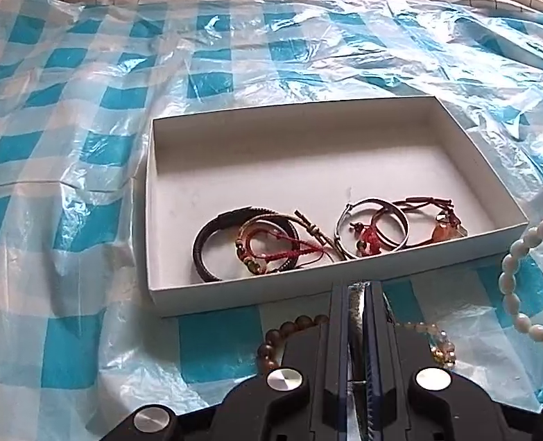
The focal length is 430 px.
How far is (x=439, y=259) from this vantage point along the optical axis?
302mm

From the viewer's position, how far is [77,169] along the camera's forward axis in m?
0.38

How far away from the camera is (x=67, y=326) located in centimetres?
27.6

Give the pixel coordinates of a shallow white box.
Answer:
[164, 213]

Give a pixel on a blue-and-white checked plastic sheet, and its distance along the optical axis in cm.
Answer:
(4, 289), 27.8 cm

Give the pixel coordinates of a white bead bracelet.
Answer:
(517, 283)

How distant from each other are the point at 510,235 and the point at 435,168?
0.11m

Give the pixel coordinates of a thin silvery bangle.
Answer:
(355,338)

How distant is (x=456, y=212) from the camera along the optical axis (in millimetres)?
352

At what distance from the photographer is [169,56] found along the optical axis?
58.0 cm

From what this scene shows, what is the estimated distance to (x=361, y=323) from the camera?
0.10 meters

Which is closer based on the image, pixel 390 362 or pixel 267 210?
pixel 390 362

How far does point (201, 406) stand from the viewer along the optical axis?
0.776 ft

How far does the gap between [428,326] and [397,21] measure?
1.915 ft

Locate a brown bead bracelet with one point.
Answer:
[281,335]

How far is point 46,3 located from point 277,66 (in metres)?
0.45

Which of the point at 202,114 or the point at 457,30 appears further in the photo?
the point at 457,30

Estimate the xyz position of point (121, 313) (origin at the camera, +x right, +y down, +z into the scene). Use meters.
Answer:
(-0.102, 0.063, 0.272)

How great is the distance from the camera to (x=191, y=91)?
48.7 centimetres

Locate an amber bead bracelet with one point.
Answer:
[437,342]

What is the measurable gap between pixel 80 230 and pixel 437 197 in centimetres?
31.0

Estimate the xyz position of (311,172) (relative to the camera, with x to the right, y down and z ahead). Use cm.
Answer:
(3.5, -4.3, 38.3)

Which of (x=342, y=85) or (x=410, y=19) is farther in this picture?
(x=410, y=19)
